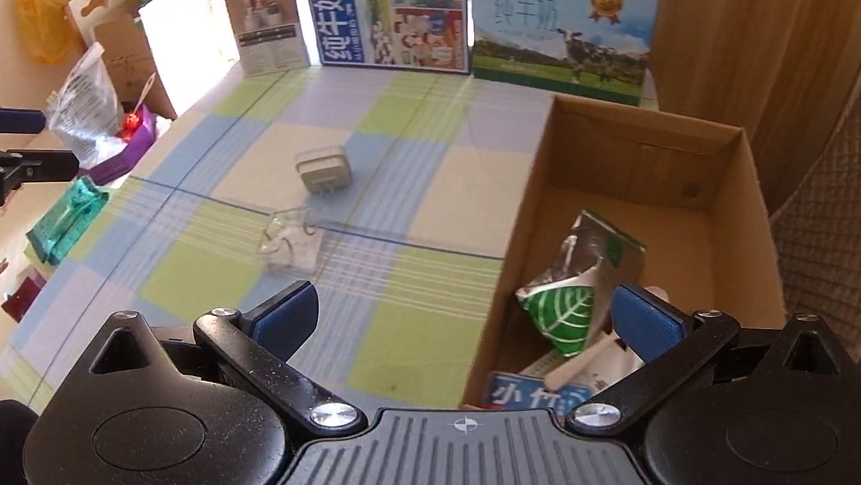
When the blue pack and the crumpled green-and-white leaf-printed carton are compared by camera distance, the farther is the crumpled green-and-white leaf-printed carton.
A gripper closing on the charger plug needs an opening of about 63 mm.
A string stretched from the crumpled green-and-white leaf-printed carton at (578,291) to the open cardboard box at (641,147) would measure 191 mm.
